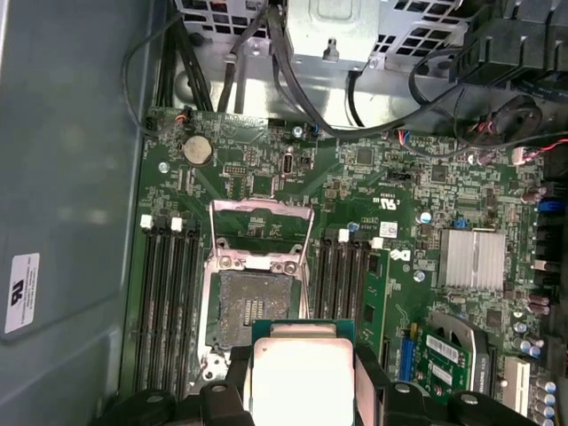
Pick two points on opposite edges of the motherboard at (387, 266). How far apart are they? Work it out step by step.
Actual size ≈ 30.7 cm
Opposite edges: (132, 251), (549, 277)
Size in the image = √((549 - 132)² + (277 - 251)²) = 418 px
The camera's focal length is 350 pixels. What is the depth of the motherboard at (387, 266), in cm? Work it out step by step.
Depth = focal length · actual size / size in the image = 350 · 30.7 / 418 = 25.7 cm
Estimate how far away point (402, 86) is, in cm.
28.2
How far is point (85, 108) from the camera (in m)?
0.17
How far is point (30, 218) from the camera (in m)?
0.14
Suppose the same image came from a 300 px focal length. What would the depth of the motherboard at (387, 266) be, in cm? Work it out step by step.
Depth = focal length · actual size / size in the image = 300 · 30.7 / 418 = 22.0 cm
